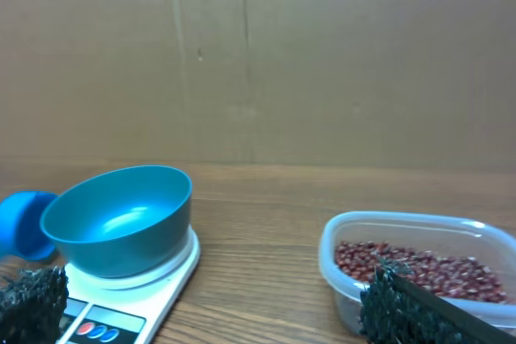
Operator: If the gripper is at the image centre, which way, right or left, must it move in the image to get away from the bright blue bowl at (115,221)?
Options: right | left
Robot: right
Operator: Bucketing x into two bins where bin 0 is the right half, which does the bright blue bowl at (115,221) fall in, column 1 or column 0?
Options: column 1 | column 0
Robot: column 1
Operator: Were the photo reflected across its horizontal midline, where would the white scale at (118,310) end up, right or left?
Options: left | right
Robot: left
